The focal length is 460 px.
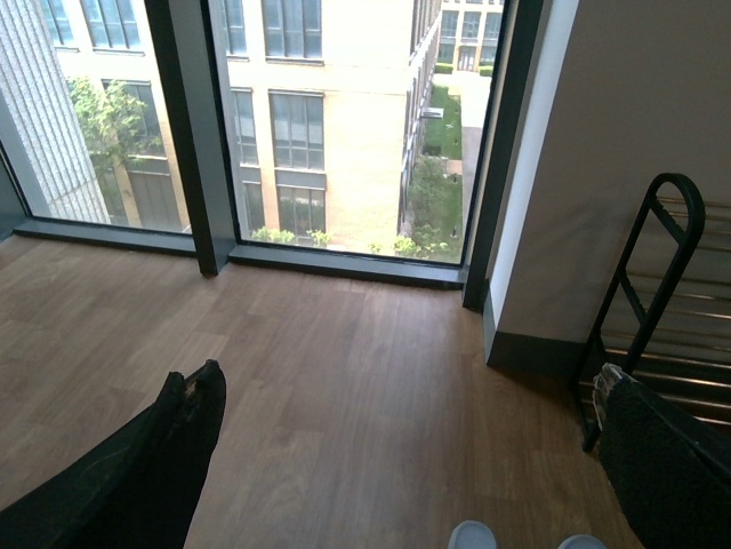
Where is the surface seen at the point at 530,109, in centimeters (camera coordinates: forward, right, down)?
(85.5, 31.2, -32.3)

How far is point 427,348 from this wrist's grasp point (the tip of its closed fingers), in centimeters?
101.2

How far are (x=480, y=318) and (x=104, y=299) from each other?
106.1 cm

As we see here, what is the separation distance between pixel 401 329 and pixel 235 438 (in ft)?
1.558

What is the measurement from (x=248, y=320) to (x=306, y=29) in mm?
744

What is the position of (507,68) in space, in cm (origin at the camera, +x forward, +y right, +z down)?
(86.6, 27.2, -40.6)

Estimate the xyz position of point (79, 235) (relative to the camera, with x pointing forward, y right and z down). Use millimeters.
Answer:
(1553, -981, -157)

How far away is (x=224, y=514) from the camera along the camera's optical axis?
2.498 feet

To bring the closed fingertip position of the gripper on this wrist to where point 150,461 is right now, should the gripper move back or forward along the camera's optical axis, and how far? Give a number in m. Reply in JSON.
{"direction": "back", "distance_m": 0.031}

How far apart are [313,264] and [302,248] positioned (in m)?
0.095

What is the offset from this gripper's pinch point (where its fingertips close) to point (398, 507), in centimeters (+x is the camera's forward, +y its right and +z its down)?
(66.7, 4.7, 36.2)

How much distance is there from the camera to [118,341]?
3.784ft

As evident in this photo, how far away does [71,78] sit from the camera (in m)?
1.306

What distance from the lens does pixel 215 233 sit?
132.2 cm

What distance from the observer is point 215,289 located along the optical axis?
1333 millimetres

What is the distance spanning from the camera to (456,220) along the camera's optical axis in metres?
1.303

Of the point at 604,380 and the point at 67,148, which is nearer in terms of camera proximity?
the point at 604,380

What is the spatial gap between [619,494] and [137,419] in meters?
0.093

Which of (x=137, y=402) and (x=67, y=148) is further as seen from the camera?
(x=67, y=148)

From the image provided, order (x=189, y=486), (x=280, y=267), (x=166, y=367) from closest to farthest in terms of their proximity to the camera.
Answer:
(x=189, y=486), (x=166, y=367), (x=280, y=267)

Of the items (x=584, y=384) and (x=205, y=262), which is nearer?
(x=584, y=384)

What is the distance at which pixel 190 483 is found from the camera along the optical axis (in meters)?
0.084

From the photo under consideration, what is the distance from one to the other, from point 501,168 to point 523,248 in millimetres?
230

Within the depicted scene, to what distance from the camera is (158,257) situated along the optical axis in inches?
59.18

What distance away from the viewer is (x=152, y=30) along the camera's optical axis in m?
0.997

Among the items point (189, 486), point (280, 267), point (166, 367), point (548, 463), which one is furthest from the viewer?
point (280, 267)

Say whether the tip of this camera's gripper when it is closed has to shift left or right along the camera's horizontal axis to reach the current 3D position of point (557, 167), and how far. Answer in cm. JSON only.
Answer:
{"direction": "right", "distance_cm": 30.7}
